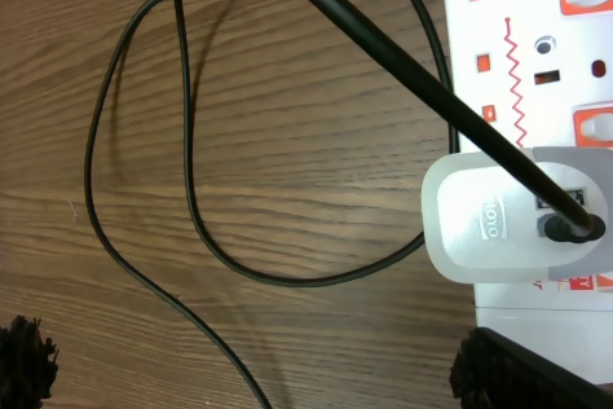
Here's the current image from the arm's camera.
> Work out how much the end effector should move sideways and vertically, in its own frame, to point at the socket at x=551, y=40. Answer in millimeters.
right 117 and up 57
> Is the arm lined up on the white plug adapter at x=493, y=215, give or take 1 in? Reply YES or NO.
NO
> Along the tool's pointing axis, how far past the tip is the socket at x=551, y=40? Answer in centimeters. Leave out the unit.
11.0
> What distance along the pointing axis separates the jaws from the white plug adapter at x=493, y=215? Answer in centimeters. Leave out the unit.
6.0
